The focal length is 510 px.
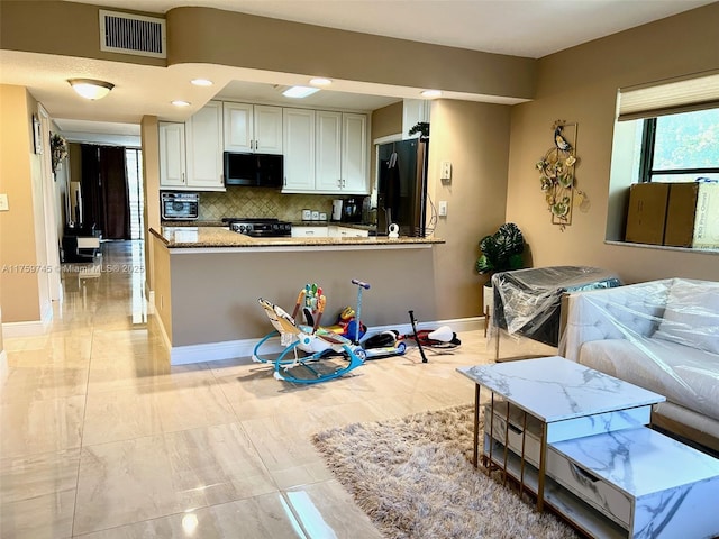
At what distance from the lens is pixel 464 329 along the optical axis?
15.6ft

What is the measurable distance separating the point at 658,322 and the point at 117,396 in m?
3.26

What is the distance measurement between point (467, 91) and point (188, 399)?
10.2ft

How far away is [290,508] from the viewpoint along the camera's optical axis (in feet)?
6.60

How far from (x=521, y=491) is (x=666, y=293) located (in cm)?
166

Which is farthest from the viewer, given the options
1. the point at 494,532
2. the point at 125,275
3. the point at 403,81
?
the point at 125,275

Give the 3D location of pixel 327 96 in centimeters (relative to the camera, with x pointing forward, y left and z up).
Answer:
(575, 36, 198)

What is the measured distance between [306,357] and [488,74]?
107 inches

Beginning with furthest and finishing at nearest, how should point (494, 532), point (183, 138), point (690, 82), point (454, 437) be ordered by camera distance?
point (183, 138), point (690, 82), point (454, 437), point (494, 532)

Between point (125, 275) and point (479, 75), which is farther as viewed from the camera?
point (125, 275)

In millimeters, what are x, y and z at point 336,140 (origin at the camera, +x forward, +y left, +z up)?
(6641, 303, 1691)

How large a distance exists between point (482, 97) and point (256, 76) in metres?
1.91

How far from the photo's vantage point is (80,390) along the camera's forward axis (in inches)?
126

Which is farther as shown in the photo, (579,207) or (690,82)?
(579,207)

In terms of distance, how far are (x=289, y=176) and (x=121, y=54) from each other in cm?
331

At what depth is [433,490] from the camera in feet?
6.91

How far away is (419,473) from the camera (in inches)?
87.7

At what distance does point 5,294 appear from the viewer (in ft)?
13.9

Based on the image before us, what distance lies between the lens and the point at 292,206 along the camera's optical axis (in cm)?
690

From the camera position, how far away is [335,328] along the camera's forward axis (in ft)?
13.0

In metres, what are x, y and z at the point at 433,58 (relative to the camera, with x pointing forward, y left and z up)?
(3.92, -0.57, 1.64)

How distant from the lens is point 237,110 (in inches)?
240
